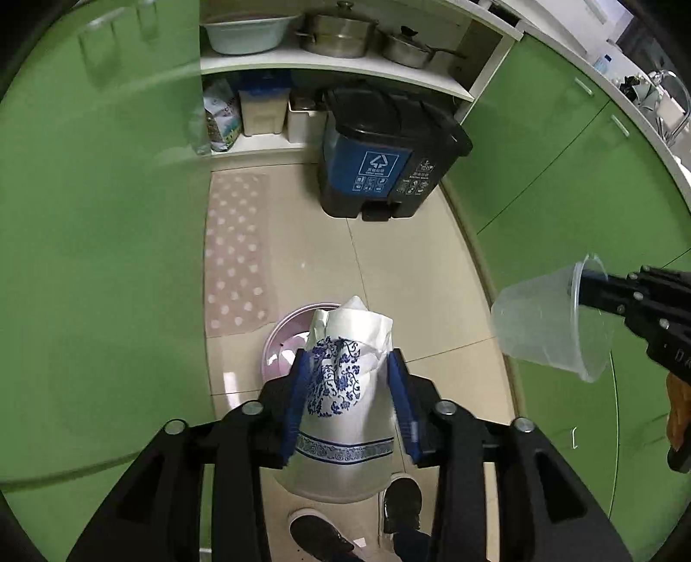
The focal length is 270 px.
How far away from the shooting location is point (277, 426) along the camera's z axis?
0.073 metres

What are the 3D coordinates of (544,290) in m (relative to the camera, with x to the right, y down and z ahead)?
(0.093, -0.001, 0.100)

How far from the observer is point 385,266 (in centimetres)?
83.9

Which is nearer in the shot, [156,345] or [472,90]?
[156,345]

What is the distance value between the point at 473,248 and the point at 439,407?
984mm

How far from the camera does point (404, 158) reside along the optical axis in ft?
2.067

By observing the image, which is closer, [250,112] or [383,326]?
[383,326]

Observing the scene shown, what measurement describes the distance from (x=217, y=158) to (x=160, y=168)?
0.548m

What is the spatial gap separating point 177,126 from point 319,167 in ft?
1.843

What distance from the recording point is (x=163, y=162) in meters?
0.338

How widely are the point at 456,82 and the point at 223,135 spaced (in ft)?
2.903

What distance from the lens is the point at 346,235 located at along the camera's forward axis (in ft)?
2.788

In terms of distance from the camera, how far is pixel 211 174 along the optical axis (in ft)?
2.675

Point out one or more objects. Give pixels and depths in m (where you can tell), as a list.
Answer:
- bin [384, 151]: 0.598 m
- clear cup [544, 328]
- floor tiles [406, 268]: 0.855 m
- cabinet doors [99, 241]
- white paper cup [345, 415]: 0.100 m
- pots [340, 34]

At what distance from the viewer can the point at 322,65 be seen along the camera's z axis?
0.554m

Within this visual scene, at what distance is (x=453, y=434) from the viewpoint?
0.210ft

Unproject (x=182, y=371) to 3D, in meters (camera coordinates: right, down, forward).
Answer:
(-0.293, 0.141, 0.390)

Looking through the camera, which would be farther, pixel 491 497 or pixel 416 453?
pixel 491 497
